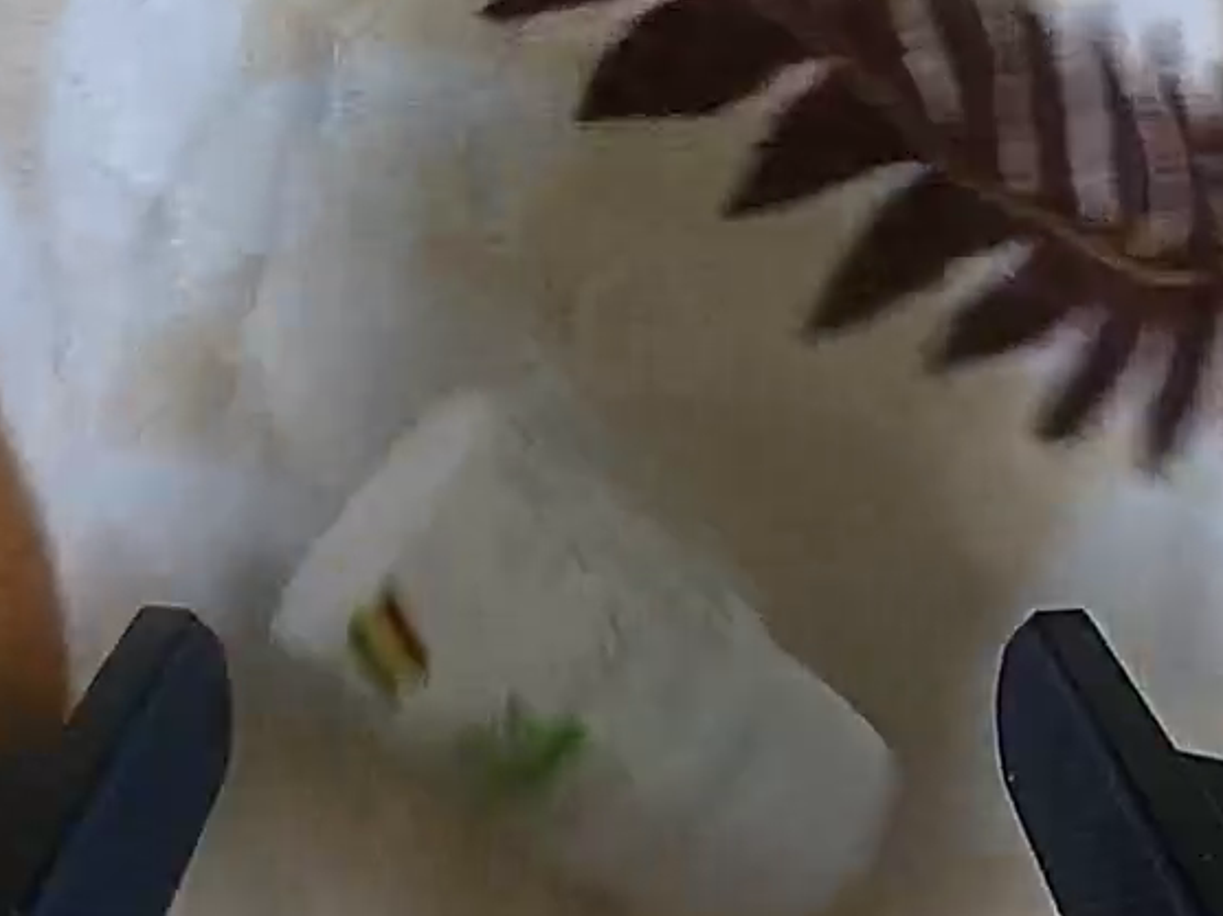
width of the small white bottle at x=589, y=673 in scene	3.7 cm
